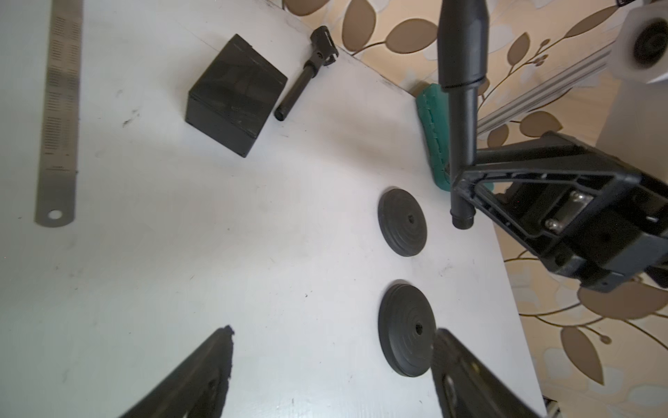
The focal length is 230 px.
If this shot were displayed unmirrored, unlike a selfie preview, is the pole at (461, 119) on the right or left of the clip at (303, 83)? right
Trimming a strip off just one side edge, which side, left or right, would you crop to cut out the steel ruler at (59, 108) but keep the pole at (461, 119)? left
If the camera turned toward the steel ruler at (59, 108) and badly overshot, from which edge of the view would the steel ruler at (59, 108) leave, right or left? right
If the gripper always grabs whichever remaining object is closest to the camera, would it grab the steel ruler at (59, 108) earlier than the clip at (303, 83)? yes
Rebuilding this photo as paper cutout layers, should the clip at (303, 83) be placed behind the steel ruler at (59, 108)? yes
